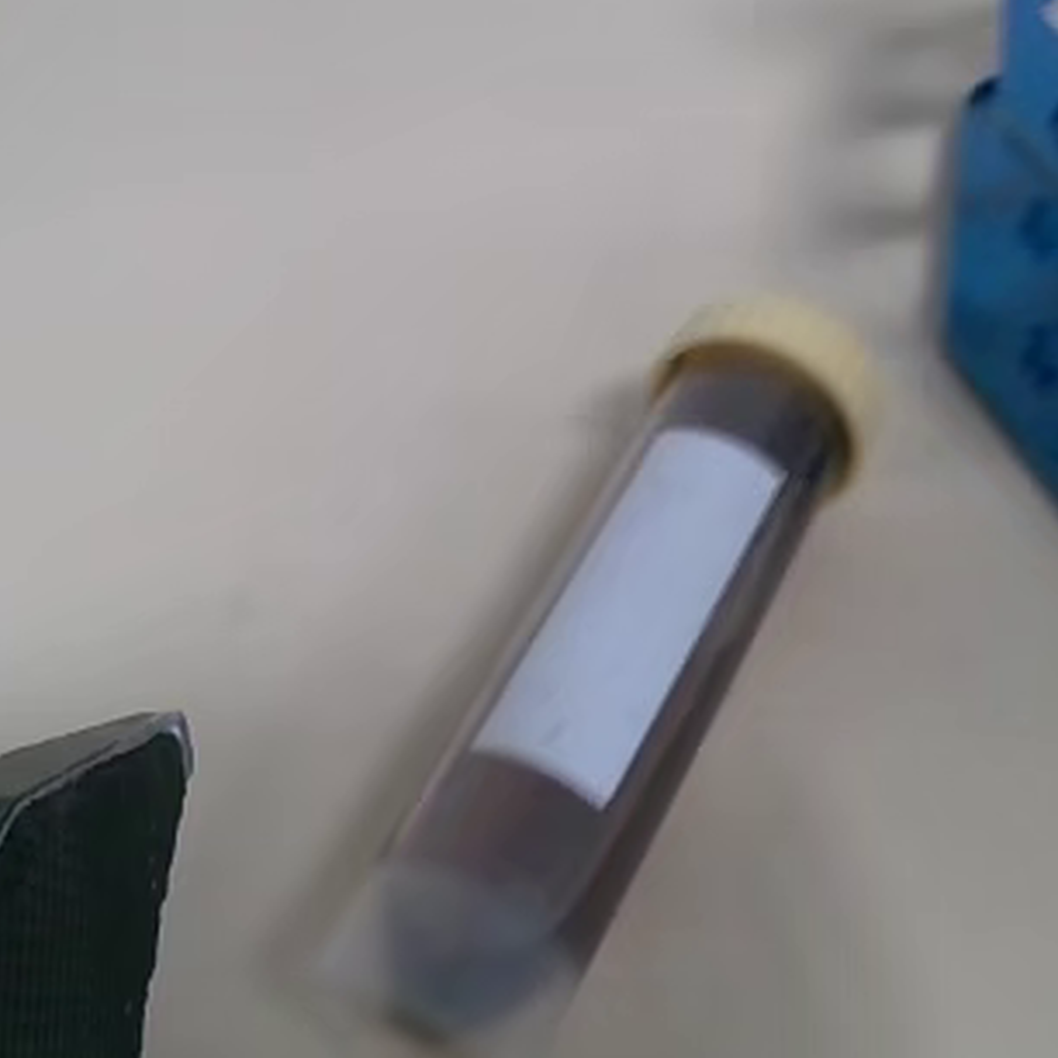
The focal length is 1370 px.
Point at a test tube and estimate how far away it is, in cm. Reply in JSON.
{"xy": [458, 956], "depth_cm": 14.3}
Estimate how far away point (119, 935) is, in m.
0.087
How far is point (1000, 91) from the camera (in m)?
0.206
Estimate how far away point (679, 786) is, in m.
0.161
